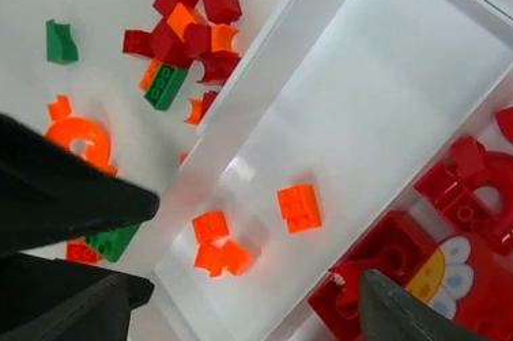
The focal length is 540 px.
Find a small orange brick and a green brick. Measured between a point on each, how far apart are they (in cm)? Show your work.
Small orange brick: at (297, 200), depth ~ 28.6 cm
Green brick: at (170, 78), depth ~ 34.8 cm
Offset across the image ~ 11.2 cm
Depth offset = 34.8 - 28.6 = 6.2 cm
Total distance = sqrt(offset across the image**2 + depth offset**2) = sqrt(11.2**2 + 6.2**2) = 12.8 cm
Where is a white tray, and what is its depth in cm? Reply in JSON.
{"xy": [383, 61], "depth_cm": 26.9}
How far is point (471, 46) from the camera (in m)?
0.24
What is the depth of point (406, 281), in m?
0.24
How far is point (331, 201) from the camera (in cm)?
28.7
